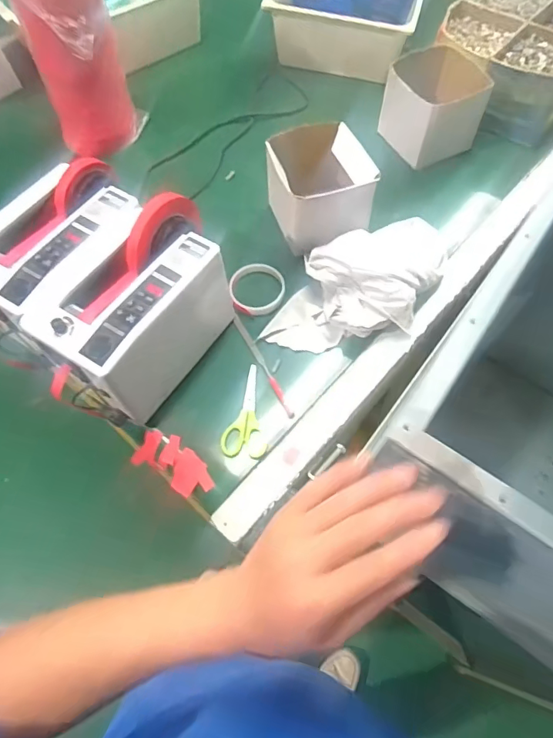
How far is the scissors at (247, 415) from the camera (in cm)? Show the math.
Opposite edges: (250, 366), (258, 457)
Real size across the view ≈ 12.1 cm
Size in the image = √((258 − 250)² + (457 − 366)²) = 91 px
Focal length ≈ 460 px
Distance = focal length × real size ÷ size in the image = 460 × 12.1 ÷ 91 = 61.2 cm
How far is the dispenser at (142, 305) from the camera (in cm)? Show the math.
Opposite edges: (195, 206), (64, 363)
Real size across the view ≈ 25.9 cm
Size in the image = √((195 − 64)² + (363 − 206)²) = 204 px
Distance = focal length × real size ÷ size in the image = 460 × 25.9 ÷ 204 = 58.4 cm
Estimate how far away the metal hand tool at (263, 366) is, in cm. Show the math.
Opposite edges: (234, 315), (292, 417)
Real size across the view ≈ 16.3 cm
Size in the image = √((292 − 234)² + (417 − 315)²) = 117 px
Distance = focal length × real size ÷ size in the image = 460 × 16.3 ÷ 117 = 64.1 cm
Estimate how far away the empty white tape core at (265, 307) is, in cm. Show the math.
Opposite edges: (228, 289), (286, 289)
Real size across the view ≈ 8.7 cm
Size in the image = 286 − 228 = 58 px
Distance = focal length × real size ÷ size in the image = 460 × 8.7 ÷ 58 = 69.0 cm
